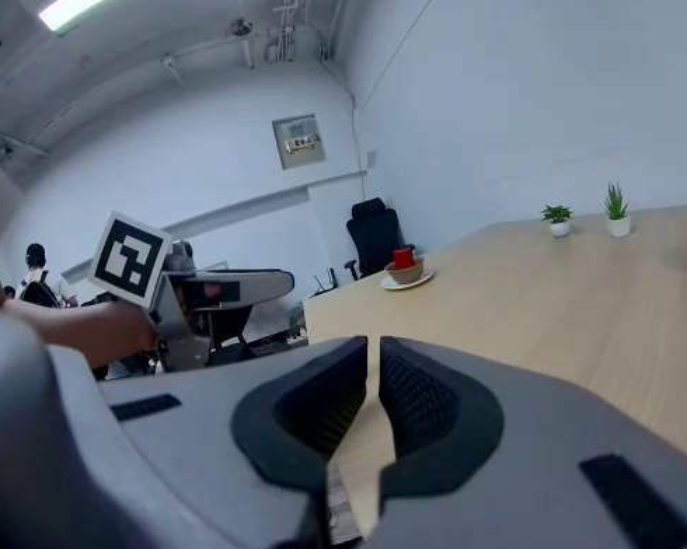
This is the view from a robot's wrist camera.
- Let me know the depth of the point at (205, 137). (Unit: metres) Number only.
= 1.7
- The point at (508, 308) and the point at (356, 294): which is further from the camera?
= point at (356, 294)
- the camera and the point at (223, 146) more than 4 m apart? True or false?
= False.
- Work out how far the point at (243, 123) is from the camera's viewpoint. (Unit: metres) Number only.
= 1.7
